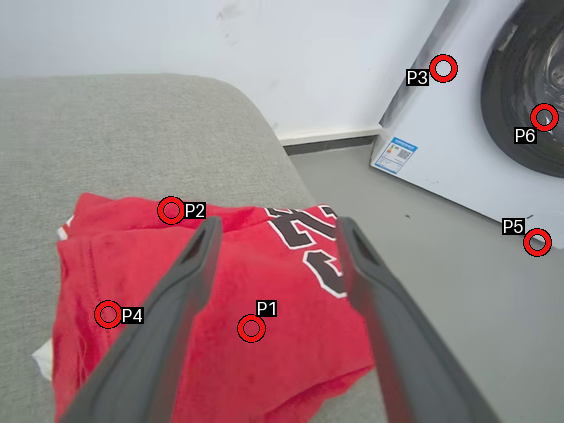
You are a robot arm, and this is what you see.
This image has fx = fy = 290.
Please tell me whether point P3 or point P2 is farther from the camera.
Point P3.
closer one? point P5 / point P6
Point P6.
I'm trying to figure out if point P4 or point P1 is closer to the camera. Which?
Point P4.
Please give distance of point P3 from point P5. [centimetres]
72.8 centimetres.
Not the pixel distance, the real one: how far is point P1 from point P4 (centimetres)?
7.4 centimetres.
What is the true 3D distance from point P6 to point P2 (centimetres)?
81.8 centimetres.
